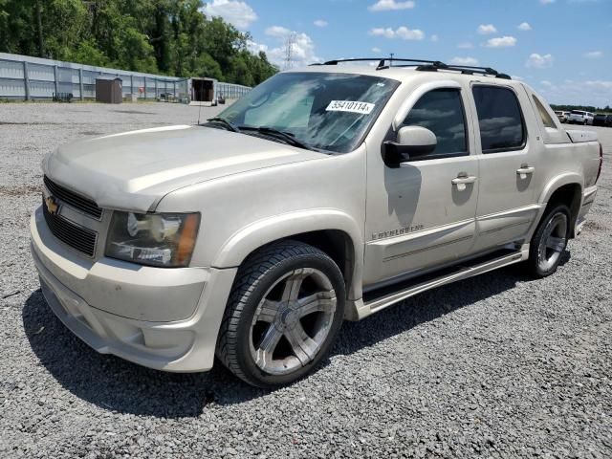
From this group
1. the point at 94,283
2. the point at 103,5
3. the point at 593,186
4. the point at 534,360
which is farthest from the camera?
the point at 103,5

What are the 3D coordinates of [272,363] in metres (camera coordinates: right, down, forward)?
(-0.19, 0.75, 2.86)

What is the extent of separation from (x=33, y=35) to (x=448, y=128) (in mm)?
54861

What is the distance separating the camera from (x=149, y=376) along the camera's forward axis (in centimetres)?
293

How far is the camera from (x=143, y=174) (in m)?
2.51

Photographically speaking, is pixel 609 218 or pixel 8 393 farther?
pixel 609 218

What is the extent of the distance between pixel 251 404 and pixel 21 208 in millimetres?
4676

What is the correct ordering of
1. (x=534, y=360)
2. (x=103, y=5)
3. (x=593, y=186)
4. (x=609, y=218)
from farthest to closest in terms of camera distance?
(x=103, y=5) > (x=609, y=218) > (x=593, y=186) > (x=534, y=360)

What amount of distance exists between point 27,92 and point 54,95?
2610mm

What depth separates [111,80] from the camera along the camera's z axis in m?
33.8

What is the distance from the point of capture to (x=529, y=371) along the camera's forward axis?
3.32 metres

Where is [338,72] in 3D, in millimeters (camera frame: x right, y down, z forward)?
(243, -1157, 3750)

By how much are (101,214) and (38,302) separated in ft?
5.36

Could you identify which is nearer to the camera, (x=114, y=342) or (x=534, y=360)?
(x=114, y=342)

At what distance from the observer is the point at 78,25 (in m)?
53.7

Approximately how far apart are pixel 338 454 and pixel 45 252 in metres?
1.89

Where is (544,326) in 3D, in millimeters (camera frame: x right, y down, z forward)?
(1880, 765, 4016)

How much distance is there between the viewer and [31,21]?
155ft

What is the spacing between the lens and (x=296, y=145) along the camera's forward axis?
3.13m

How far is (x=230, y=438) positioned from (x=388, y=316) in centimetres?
183

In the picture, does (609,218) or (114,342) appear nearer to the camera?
(114,342)

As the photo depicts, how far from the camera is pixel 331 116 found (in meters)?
3.33

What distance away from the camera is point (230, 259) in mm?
2463
